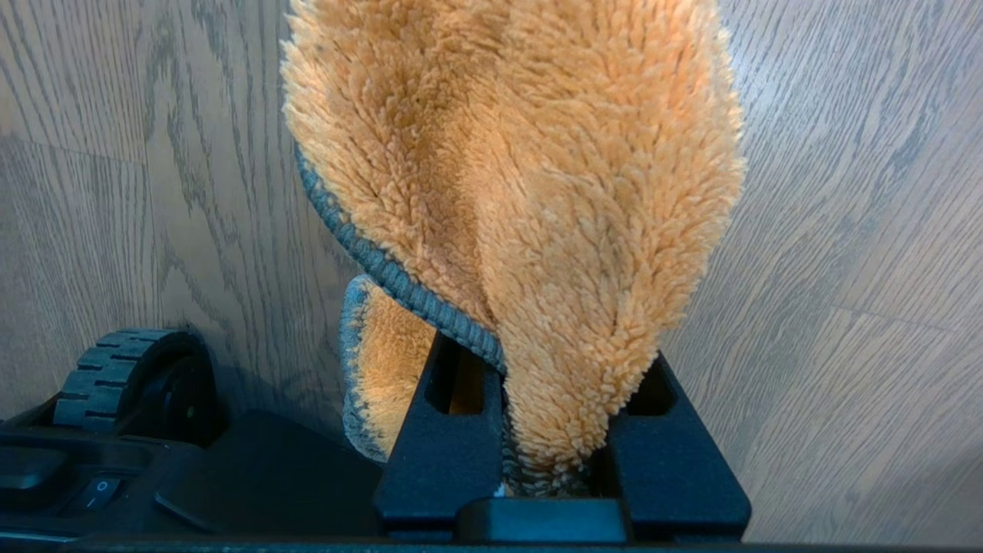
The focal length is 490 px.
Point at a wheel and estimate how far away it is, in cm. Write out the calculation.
Pixel: (134, 352)
Opposite edges: (97, 341), (139, 399)
Size in pixels = sqrt((139 - 97)**2 + (399 - 341)**2) = 72 px
Real size ~ 5.9 cm
Distance from the camera = focal length * real size / size in pixels = 490 * 5.9 / 72 = 40.2 cm
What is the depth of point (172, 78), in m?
0.40
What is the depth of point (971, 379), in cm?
48.2
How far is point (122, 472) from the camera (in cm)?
37.2
